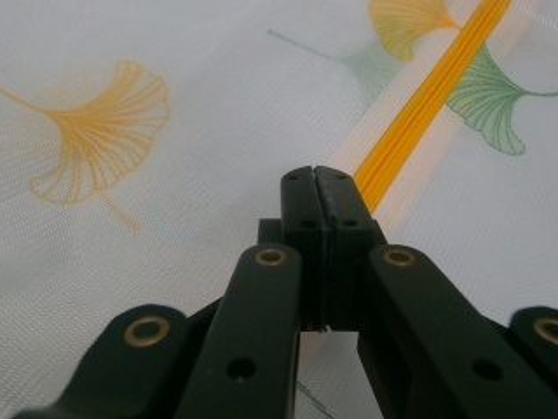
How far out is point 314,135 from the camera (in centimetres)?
12.5

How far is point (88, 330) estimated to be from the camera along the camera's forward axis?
0.097 meters

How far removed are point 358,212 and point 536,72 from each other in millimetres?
110

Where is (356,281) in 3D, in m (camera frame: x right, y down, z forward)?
(0.017, 0.016, 0.081)

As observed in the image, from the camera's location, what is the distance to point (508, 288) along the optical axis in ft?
0.359

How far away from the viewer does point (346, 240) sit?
3.12 inches

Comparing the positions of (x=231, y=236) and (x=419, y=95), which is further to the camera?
(x=419, y=95)

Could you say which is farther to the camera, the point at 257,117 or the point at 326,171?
the point at 257,117

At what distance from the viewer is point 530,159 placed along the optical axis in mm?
126

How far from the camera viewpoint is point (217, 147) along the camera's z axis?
0.404ft

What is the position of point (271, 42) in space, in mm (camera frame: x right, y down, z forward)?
(-3, -60, 137)

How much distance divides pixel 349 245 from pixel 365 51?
9.0cm

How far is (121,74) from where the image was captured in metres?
0.132

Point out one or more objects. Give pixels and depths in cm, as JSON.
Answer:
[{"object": "cloth", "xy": [93, 262], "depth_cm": 10.8}]

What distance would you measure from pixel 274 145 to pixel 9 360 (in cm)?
9.3

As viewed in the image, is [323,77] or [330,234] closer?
[330,234]

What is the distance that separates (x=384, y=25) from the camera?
0.471ft

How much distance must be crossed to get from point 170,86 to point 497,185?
11.5cm
